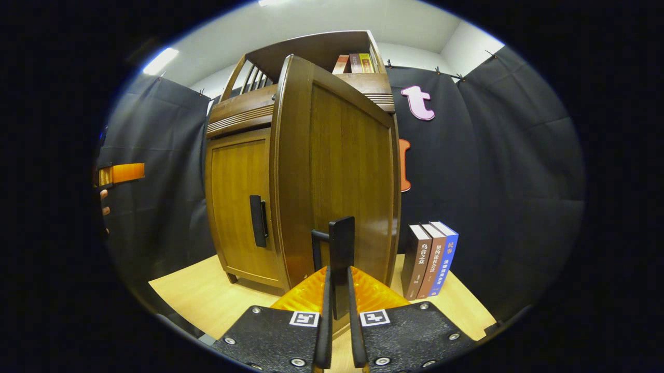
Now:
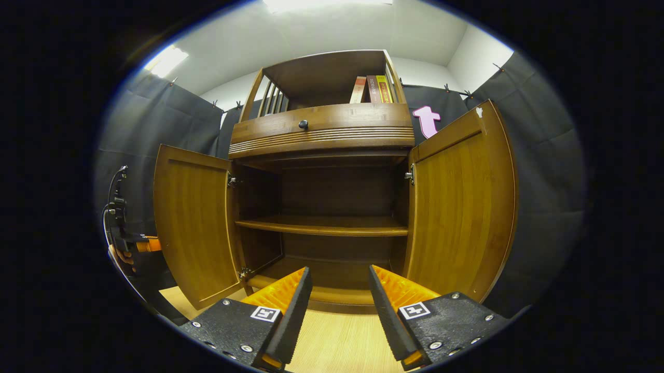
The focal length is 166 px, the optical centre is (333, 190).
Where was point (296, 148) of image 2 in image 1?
[269, 120]
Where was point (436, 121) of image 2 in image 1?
[425, 100]
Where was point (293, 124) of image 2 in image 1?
[268, 98]
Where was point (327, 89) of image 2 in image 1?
hidden
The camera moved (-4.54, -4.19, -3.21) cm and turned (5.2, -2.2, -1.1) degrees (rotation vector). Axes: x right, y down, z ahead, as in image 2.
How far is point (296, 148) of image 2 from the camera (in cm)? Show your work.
In image 1: (269, 120)
Lens distortion: too large to triangulate
Depth ≈ 42.0 cm
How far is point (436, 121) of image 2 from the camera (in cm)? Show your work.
In image 1: (425, 100)
Lens distortion: too large to triangulate
Depth ≈ 81.7 cm
